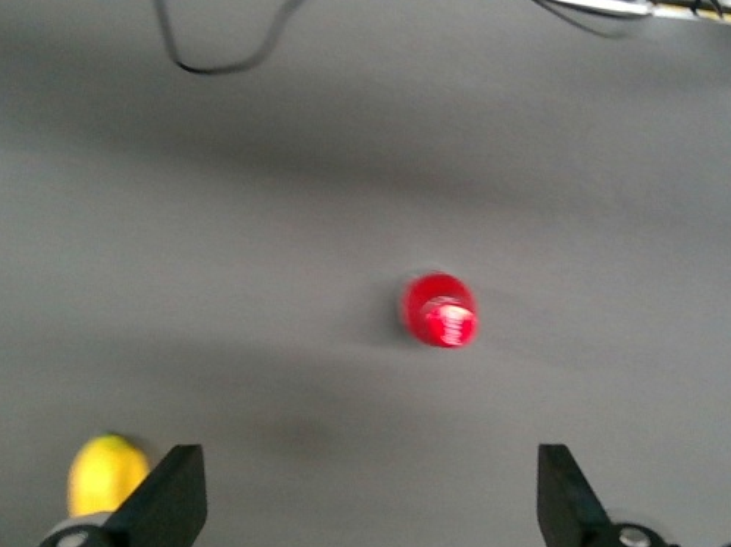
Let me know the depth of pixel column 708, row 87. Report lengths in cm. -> Around 49.4 centimeters.
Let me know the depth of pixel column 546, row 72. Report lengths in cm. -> Around 49.6 centimeters.
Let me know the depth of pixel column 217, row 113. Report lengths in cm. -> Around 50.1 centimeters.
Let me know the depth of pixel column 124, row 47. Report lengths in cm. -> Around 50.0 centimeters.
